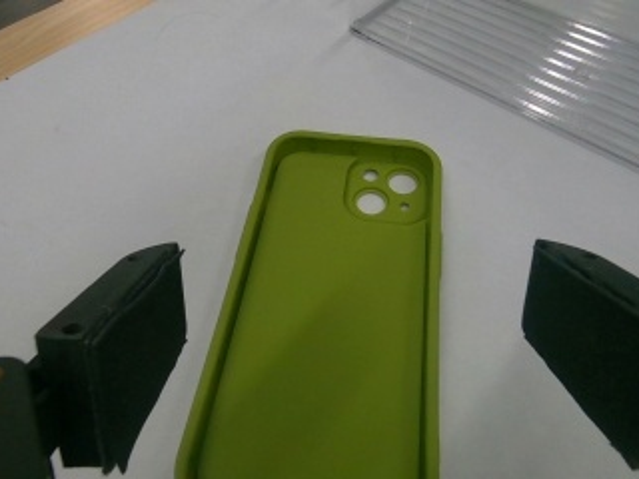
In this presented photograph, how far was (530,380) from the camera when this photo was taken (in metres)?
0.147

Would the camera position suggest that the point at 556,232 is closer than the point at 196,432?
No

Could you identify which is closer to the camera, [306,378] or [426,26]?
[306,378]

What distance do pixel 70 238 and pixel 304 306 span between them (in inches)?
4.18

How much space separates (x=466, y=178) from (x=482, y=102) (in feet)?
0.176

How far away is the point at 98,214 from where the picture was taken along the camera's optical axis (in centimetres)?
18.9

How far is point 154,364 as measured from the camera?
8.4 centimetres

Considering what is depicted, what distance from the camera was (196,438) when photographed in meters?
0.134

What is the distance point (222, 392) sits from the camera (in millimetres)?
146

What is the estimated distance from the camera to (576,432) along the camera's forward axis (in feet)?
0.453

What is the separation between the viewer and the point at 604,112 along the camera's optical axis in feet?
0.706

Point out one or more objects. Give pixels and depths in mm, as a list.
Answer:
- case (336,338): 155 mm

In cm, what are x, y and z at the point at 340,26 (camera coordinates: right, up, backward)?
(1.3, 12.9, -26.3)

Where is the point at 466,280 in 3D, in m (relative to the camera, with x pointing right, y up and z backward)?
(0.056, -0.016, -0.168)

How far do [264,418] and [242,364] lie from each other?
2.0 centimetres

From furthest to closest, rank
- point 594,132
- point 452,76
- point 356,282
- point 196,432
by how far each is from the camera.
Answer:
1. point 452,76
2. point 594,132
3. point 356,282
4. point 196,432

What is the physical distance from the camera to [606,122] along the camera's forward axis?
0.211 meters

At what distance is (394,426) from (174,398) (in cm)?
7.4
